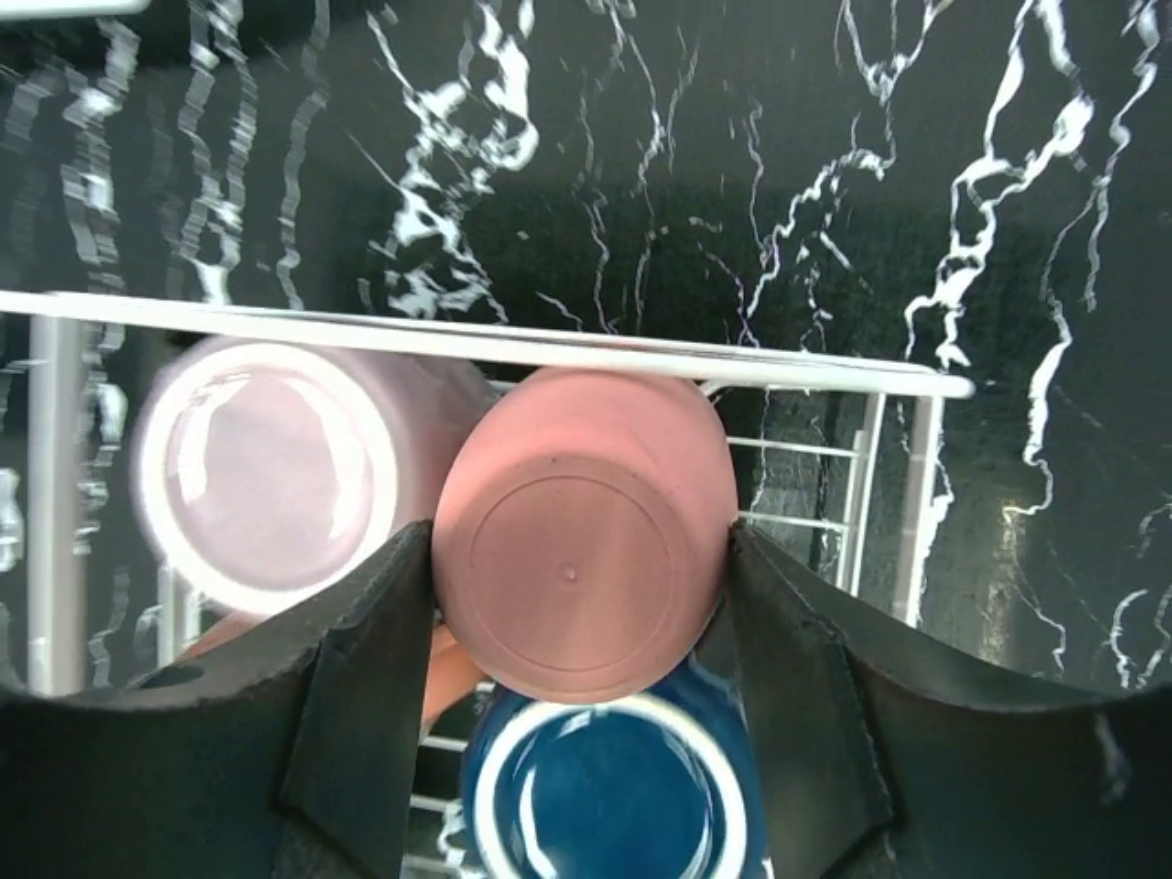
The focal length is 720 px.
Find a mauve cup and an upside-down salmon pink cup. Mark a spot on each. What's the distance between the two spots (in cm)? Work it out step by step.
Mauve cup: at (275, 473), depth ≈ 18.7 cm
Upside-down salmon pink cup: at (577, 541), depth ≈ 12.8 cm
Difference across the image ≈ 8.1 cm
Depth difference = 18.7 - 12.8 = 5.9 cm
Total distance = √(difference across the image² + depth difference²) = √(8.1² + 5.9²) = 10.0 cm
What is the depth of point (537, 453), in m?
0.127
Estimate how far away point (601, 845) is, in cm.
18.7
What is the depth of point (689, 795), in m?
0.180
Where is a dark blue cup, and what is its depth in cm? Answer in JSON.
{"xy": [605, 797], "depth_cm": 18.5}
